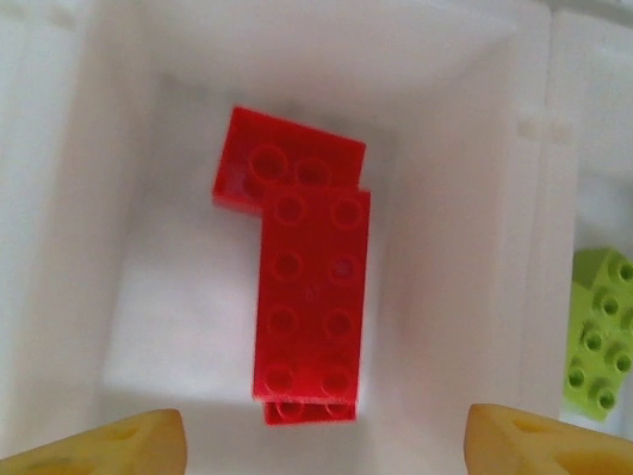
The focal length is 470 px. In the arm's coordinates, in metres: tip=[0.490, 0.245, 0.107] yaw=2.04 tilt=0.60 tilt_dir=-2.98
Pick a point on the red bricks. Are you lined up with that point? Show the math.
Red bricks: at (311, 289)
Where the gripper would land, going straight down: (294, 394)
Offset right in the image ≈ 0.004 m
Offset up in the image ≈ 0.030 m
Image right, in the arm's axes = (cos(yaw), sin(yaw)) = (cos(2.04), sin(2.04)) = (-0.452, 0.892)
Image up, in the arm's axes = (-sin(yaw), cos(yaw)) = (-0.892, -0.452)
Move = offset right · image right + offset up · image up = 0.004 · (-0.452, 0.892) + 0.030 · (-0.892, -0.452) = (-0.029, -0.010) m
Goal = tip + move = (0.490, 0.245) + (-0.029, -0.010) = (0.461, 0.235) m
Length of the move = √((-0.029)² + (-0.010)²) = 0.031 m
Lined up (within 0.02 m)? 0.031 ≥ 0.02, so no
